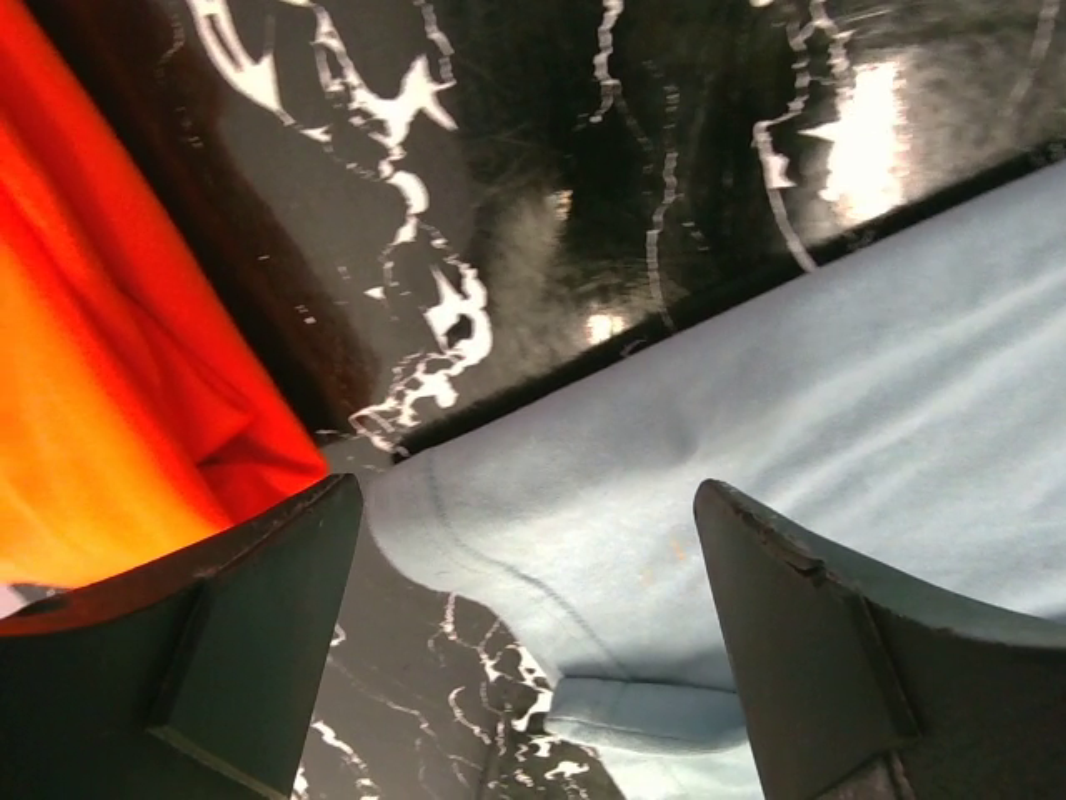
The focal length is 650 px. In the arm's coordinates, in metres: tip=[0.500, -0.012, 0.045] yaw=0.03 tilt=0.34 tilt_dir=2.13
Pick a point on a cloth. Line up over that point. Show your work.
Cloth: pixel (150, 434)
Going straight down, the gripper lands at: (543, 436)
Error right in the image ≈ -0.087 m
Error up in the image ≈ 0.011 m
Image right, in the arm's axes = (cos(yaw), sin(yaw)) = (cos(0.03), sin(0.03)) = (1.000, 0.030)
Image up, in the arm's axes = (-sin(yaw), cos(yaw)) = (-0.030, 1.000)
Move = error right · image right + error up · image up = -0.087 · (1.000, 0.030) + 0.011 · (-0.030, 1.000) = (-0.087, 0.008) m
New position = tip + move = (0.500, -0.012) + (-0.087, 0.008) = (0.413, -0.004) m
Length of the move = √((-0.087)² + 0.008²) = 0.087 m
Lined up to begin with (within 0.02 m)? 0.087 ≥ 0.02, so no
